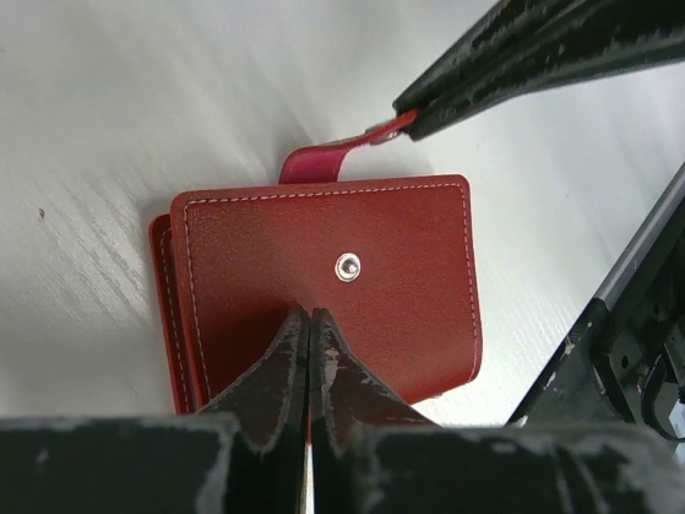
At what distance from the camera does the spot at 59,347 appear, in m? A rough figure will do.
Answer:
0.13 m
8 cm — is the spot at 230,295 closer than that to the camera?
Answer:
no
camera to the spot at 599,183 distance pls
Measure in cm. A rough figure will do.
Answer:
27 cm
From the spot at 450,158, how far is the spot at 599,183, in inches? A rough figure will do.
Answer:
4 in
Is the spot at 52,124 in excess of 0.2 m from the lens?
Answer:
no
